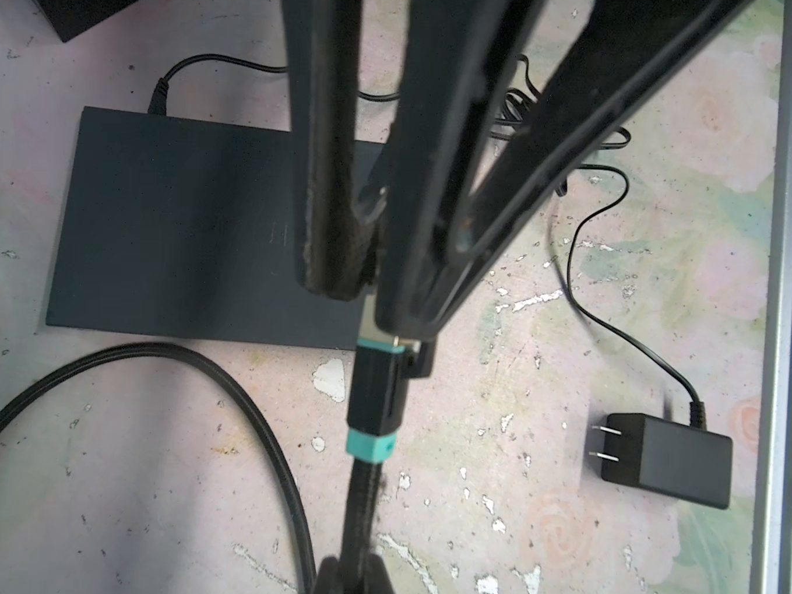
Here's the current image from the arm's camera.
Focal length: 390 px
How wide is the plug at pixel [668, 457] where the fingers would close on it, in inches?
Close to 1.3in.
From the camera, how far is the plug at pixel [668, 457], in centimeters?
19.1cm.
